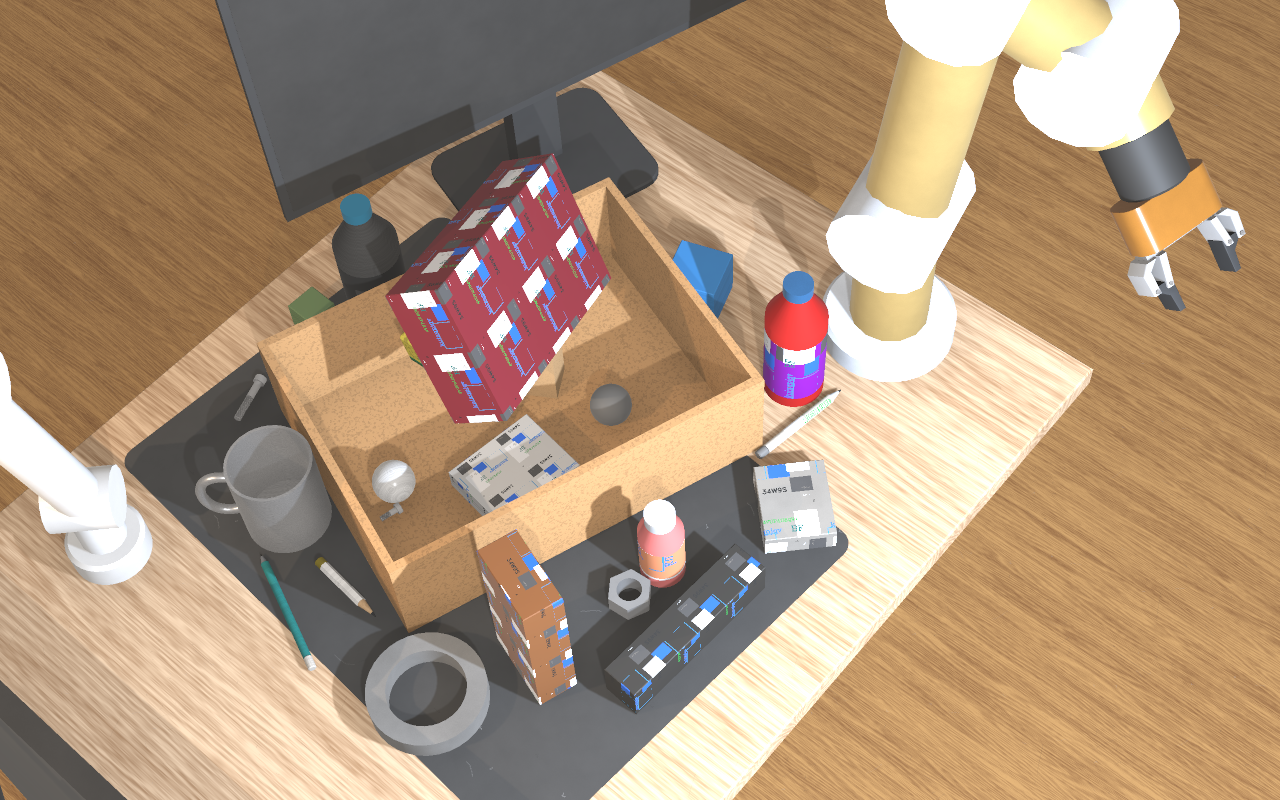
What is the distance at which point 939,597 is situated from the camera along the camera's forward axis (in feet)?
8.898

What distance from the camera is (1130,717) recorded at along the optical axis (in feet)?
8.510

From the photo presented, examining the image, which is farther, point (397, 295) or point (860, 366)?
point (860, 366)

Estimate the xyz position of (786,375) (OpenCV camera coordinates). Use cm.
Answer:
(14.7, -2.5, 180.6)

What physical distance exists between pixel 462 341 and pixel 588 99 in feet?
1.778

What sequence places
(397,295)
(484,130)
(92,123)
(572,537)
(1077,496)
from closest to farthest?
(397,295) < (572,537) < (484,130) < (1077,496) < (92,123)

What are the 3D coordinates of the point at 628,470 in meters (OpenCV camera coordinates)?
(-0.011, 0.067, 1.717)

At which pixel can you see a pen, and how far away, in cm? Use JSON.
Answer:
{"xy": [288, 614], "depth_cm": 173.3}

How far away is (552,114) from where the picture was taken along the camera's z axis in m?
1.983

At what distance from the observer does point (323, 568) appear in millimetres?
1759

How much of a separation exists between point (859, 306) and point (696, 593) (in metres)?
0.354

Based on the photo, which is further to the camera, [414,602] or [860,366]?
[860,366]

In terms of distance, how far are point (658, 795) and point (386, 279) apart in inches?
23.31

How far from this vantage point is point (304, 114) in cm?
176.0

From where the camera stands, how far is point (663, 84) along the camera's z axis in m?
3.313

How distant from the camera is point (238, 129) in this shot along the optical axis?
329.4 centimetres

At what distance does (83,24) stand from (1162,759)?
2.365 m

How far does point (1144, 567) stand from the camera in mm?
2726
